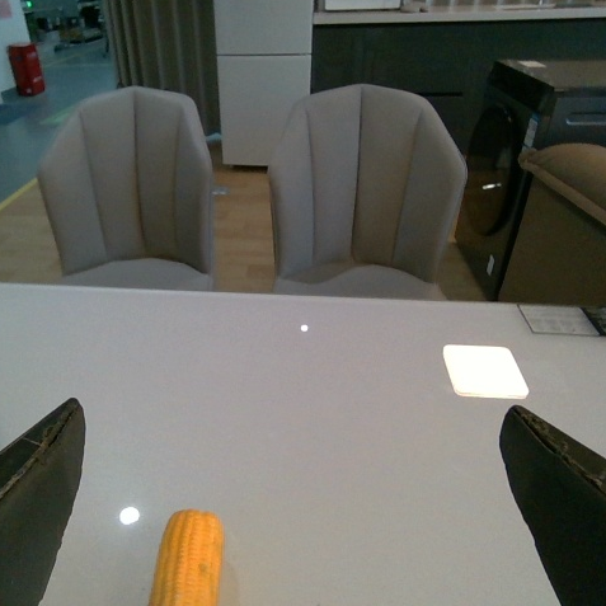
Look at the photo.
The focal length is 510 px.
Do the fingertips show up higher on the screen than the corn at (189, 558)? Yes.
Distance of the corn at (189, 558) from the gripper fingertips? I'd put it at 0.329 metres.
